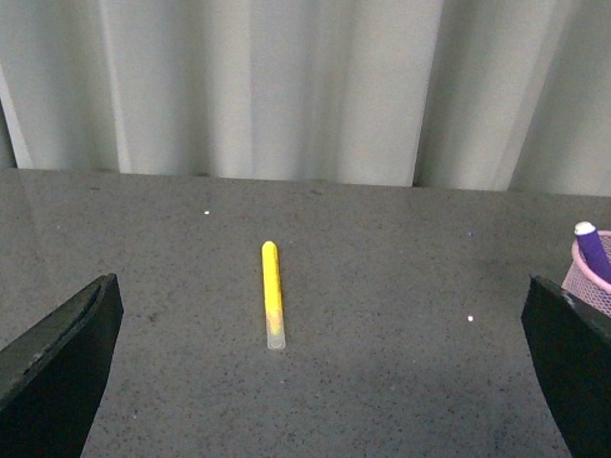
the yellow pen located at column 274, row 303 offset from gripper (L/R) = left: 0.6 centimetres
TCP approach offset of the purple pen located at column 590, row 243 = 24.4 centimetres
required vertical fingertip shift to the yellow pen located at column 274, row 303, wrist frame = down: 24.9 centimetres
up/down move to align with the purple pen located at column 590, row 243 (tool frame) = down: 16.4 centimetres
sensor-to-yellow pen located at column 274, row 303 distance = 45.9 centimetres
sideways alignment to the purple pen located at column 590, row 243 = right: 24.7 centimetres
